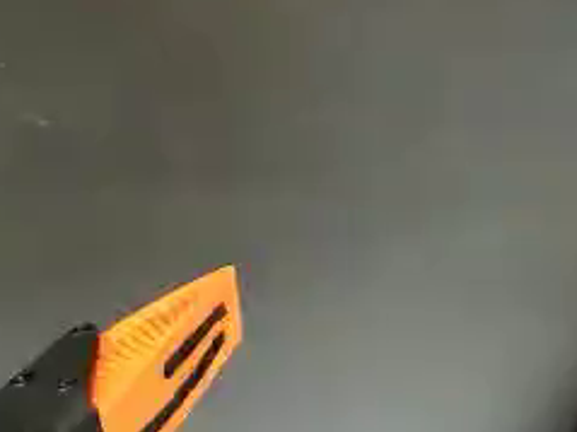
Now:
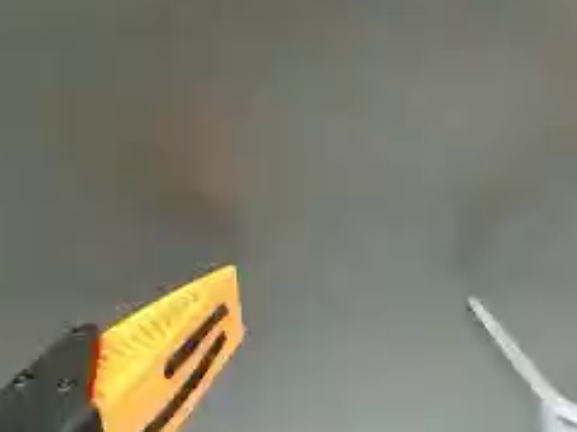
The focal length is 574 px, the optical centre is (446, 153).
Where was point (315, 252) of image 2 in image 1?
out of view
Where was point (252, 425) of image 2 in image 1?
[331, 213]
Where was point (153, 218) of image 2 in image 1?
out of view
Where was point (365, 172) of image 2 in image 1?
out of view
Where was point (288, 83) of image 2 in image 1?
out of view
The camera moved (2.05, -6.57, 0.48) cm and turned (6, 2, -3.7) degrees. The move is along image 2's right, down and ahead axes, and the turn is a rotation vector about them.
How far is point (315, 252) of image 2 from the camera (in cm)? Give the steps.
In image 1: out of view, so can't triangulate
Estimated depth ≈ 18.9 cm
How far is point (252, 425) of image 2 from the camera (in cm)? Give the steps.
In image 1: (331, 213)
Lens distortion: small
Without the rotation = (331, 213) rotated by (-6, -2, 3.7) degrees = (302, 267)
Shift in y = 267 - 425 = -158 px
Pixels from centre = 267 - 153 = 114 px
Depth = (focal length * move down - pixels from centre * move ahead) / shift = (574 * (-6.57) - 114 * 0.48) / (-158) = (-3771.18 - 54.72) / (-158) = -3825.9 / (-158) = 24.2 cm
